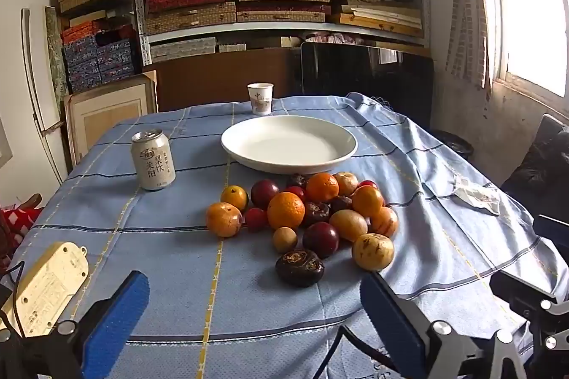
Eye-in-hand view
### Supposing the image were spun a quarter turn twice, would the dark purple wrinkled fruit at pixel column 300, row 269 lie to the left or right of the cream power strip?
left

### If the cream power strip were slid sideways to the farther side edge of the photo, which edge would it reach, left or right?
right

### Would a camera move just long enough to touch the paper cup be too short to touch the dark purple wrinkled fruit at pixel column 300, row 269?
no

